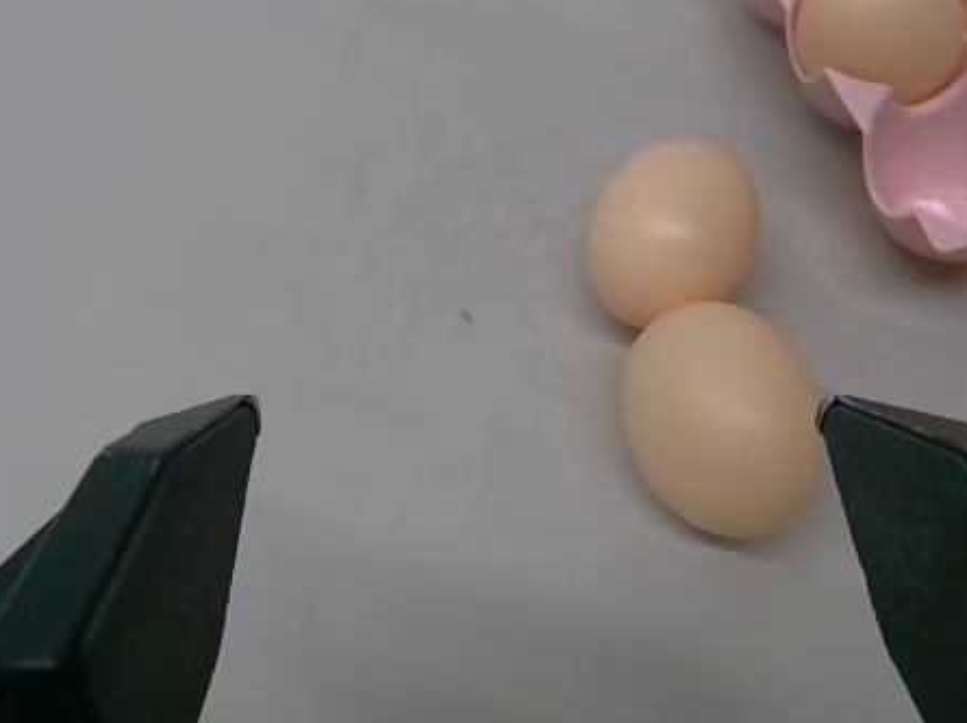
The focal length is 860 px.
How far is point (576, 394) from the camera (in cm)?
19.6
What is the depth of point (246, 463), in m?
0.10
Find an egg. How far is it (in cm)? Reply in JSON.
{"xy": [722, 437], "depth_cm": 16.2}
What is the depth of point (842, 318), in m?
0.20
